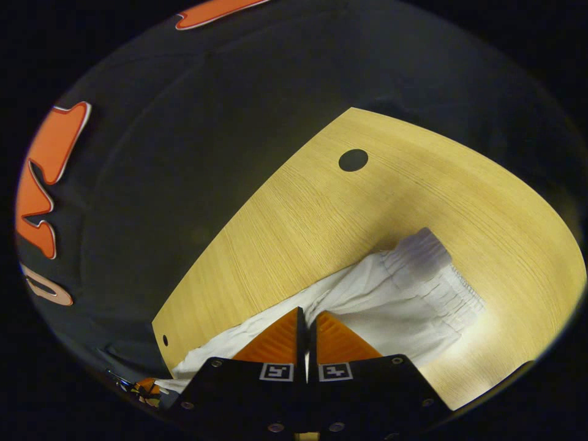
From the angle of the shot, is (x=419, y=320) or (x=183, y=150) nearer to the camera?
(x=419, y=320)

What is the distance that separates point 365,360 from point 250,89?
15.24 inches

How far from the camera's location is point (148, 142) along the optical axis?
0.215 m

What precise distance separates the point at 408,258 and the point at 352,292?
3.20 inches

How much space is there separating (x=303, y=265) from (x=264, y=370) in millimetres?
244

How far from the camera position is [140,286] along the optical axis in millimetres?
401

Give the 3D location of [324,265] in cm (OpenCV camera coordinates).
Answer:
(4.6, 7.6, 28.1)

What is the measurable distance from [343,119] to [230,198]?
0.350 metres

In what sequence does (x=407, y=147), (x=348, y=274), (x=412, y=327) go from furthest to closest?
(x=407, y=147) → (x=348, y=274) → (x=412, y=327)

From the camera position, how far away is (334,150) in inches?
15.17

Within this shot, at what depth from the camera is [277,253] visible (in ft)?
1.123

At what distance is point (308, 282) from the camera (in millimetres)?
282

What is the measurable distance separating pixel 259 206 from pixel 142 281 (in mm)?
411

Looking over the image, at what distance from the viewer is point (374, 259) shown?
0.717 feet

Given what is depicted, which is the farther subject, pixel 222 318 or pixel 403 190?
pixel 222 318

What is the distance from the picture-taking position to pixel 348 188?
322 millimetres

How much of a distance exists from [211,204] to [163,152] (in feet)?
0.575

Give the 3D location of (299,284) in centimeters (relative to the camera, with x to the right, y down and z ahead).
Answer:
(0.8, 11.2, 28.9)

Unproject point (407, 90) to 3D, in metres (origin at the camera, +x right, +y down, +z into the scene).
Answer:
(0.300, -0.407, 0.352)

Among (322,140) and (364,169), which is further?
(322,140)

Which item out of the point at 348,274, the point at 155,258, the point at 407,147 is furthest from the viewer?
the point at 155,258

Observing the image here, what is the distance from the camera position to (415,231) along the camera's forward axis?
0.227 meters

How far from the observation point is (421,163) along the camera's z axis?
26.2 cm
